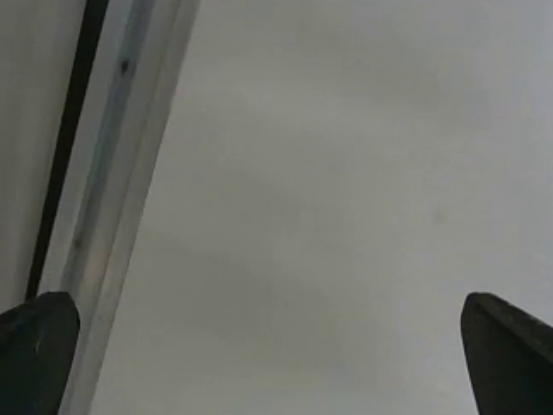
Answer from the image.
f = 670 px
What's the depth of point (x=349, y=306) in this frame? 250 millimeters
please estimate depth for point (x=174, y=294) 262 millimeters
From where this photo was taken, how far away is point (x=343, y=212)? 243 millimeters
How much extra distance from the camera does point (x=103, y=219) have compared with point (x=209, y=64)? 36 millimeters
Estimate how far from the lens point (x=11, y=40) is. 266 millimeters
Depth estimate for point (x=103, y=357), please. 276 millimeters
